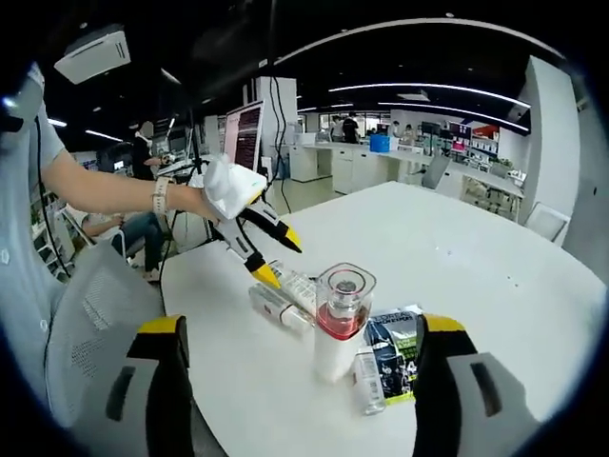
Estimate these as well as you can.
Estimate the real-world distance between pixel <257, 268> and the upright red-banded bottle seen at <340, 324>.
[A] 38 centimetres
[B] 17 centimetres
[B]
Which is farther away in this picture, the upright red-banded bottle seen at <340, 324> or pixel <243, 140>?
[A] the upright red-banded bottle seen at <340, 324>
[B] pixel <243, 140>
[B]
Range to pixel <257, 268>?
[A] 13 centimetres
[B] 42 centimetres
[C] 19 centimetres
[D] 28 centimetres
[D]
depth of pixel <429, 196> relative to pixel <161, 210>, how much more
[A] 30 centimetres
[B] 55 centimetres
[B]
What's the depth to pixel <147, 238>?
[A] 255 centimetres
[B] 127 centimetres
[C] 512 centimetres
[B]
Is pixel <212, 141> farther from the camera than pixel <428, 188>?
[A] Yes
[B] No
[A]
